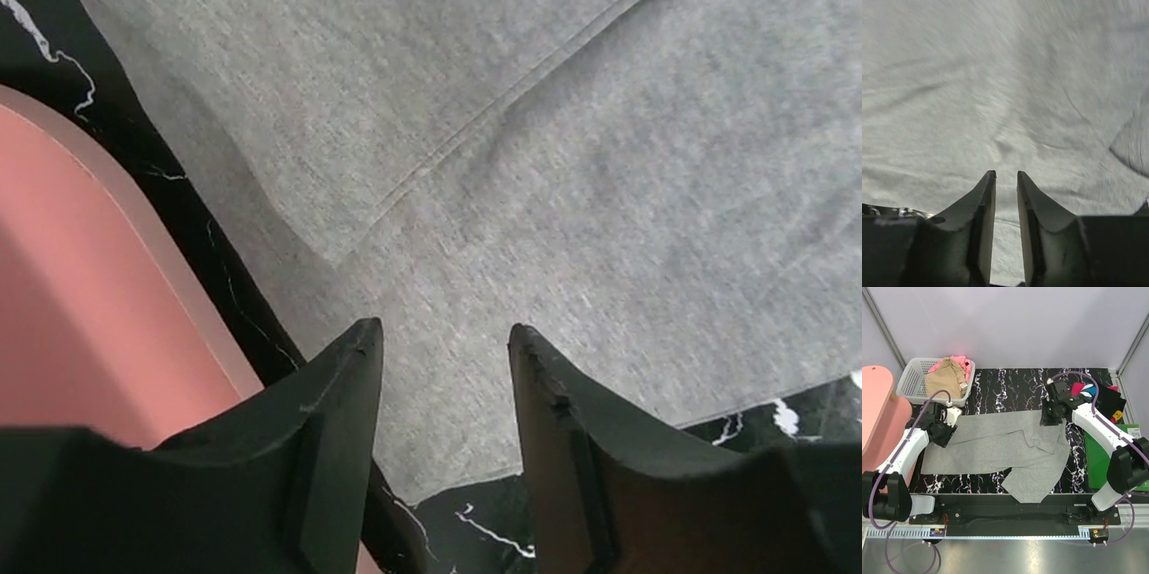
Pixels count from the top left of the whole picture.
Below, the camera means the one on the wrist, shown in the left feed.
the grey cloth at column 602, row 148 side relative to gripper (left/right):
Right.
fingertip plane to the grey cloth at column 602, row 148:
8.3 cm.
